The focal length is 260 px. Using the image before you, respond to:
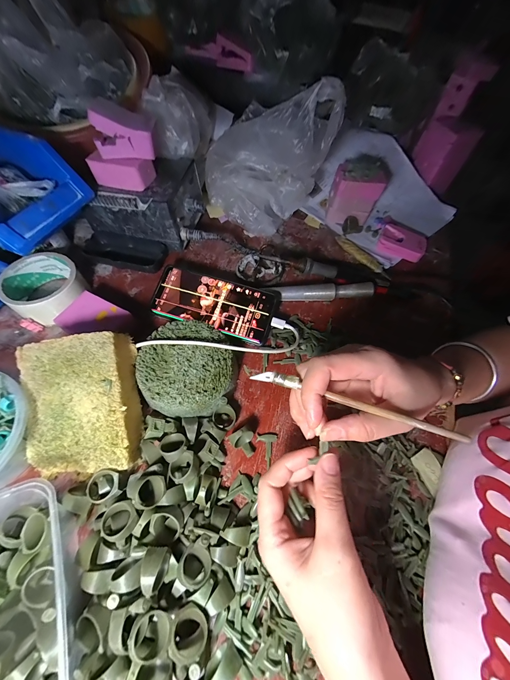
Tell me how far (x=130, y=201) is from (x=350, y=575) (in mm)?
433

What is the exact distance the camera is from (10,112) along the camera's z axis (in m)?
0.368

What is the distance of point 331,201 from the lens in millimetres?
431

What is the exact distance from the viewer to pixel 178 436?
25.7 centimetres

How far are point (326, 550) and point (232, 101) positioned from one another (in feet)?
2.158

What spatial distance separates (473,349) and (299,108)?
34.9 cm

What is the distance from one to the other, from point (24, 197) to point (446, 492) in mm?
540

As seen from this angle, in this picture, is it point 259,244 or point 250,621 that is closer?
point 250,621

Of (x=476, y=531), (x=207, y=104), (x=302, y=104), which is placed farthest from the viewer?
(x=207, y=104)

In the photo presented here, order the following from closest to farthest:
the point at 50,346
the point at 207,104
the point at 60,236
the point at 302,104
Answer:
the point at 50,346, the point at 302,104, the point at 60,236, the point at 207,104

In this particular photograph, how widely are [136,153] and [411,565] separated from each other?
1.718ft

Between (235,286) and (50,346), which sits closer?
(50,346)

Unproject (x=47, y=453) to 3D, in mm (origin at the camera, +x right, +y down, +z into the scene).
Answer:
(-186, 102, 230)

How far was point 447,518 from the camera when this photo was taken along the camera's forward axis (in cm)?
21.0

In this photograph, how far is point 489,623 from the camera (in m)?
0.147

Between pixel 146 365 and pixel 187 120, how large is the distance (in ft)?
1.141

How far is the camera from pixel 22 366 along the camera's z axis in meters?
0.238

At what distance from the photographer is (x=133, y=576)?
194mm

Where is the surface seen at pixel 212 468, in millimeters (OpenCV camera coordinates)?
(-43, 129, 258)

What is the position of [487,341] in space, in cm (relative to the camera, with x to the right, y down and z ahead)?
(27.4, 0.2, 30.4)

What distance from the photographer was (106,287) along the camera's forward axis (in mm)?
367

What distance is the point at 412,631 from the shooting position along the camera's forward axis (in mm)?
206

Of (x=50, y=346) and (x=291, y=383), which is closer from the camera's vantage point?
(x=291, y=383)
